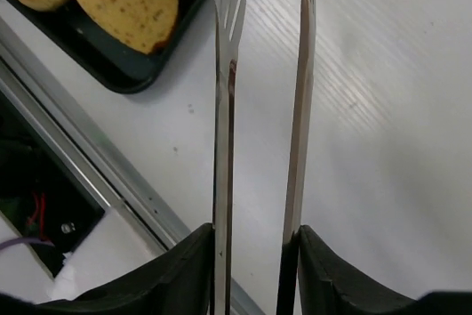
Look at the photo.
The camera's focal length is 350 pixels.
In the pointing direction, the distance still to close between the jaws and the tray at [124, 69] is 20.9 centimeters.
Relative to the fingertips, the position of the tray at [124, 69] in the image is higher.
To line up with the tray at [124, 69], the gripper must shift left.
